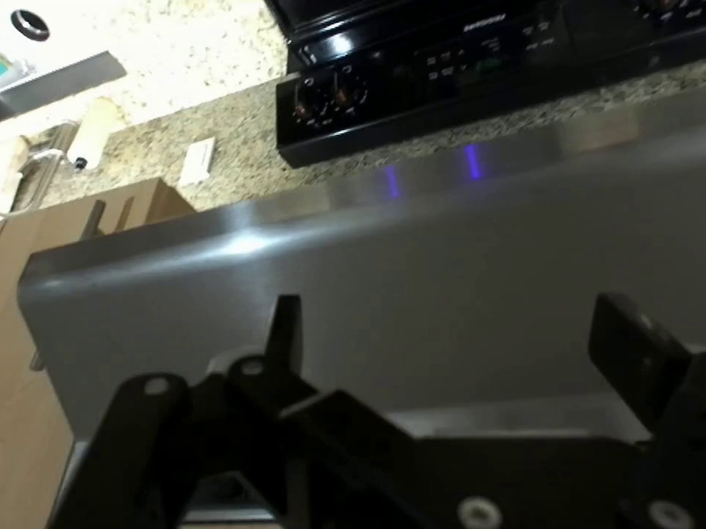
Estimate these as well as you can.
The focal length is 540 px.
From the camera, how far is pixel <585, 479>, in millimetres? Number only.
86
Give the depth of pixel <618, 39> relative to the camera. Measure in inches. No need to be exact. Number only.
33
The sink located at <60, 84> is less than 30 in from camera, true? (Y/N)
N
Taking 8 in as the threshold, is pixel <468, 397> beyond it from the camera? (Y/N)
Y
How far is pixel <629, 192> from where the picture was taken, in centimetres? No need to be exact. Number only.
27
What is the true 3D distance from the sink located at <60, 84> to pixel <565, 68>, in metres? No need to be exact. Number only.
1.14
